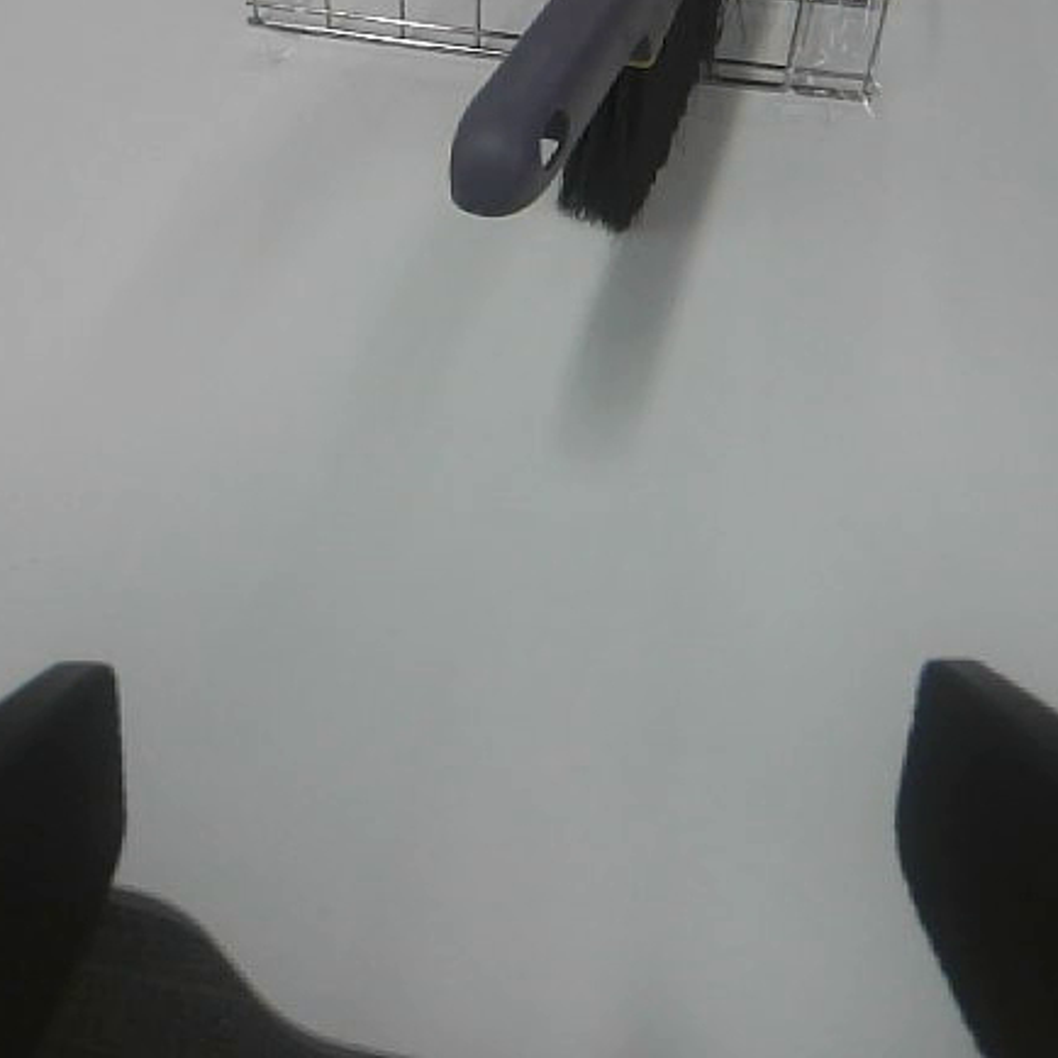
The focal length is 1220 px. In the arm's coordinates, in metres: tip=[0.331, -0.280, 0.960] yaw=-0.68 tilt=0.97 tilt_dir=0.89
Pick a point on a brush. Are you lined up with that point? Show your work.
Brush: pixel (586, 101)
Going straight down, the gripper lands: below the picture
Offset right in the picture ~ 0.025 m
Offset up in the picture ~ 0.227 m
Picture right, in the arm's axes = (cos(yaw), sin(yaw)) = (cos(-0.68), sin(-0.68)) = (0.778, -0.629)
Picture up, in the arm's axes = (-sin(yaw), cos(yaw)) = (0.629, 0.778)
Move = offset right * picture right + offset up * picture up = 0.025 * (0.778, -0.629) + 0.227 * (0.629, 0.778) = (0.162, 0.161) m
New position = tip + move = (0.331, -0.280) + (0.162, 0.161) = (0.493, -0.119) m
Distance to move = sqrt(0.162**2 + 0.161**2) = 0.228 m
Lined up (within 0.02 m)? 0.228 >= 0.02, so no
